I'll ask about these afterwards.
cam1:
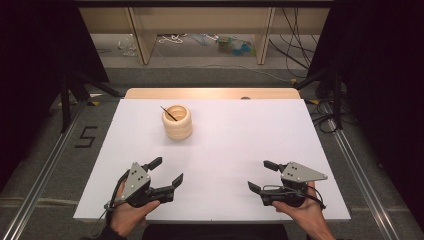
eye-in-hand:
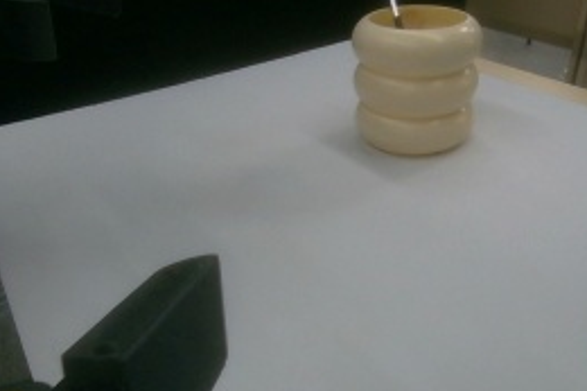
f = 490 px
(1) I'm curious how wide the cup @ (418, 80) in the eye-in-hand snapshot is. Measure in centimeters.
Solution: Somewhere near 9.6 cm.
